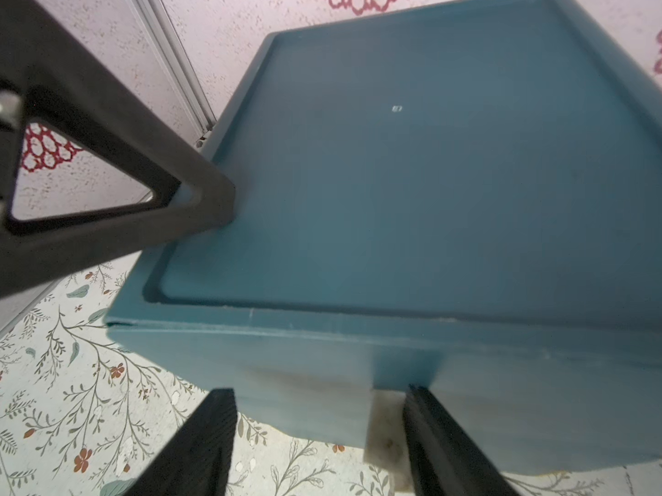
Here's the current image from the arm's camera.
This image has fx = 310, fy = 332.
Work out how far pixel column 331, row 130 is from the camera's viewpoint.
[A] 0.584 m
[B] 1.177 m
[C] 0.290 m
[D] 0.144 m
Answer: [D]
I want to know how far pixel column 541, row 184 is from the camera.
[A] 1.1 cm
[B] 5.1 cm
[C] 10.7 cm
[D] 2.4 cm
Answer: [C]
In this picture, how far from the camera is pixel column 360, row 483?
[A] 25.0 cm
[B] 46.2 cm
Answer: [A]
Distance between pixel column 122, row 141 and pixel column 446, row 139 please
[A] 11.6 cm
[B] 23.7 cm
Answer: [A]
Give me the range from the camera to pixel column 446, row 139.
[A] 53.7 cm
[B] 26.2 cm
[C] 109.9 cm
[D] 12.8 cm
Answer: [D]
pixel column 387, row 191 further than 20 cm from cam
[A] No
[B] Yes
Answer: [A]
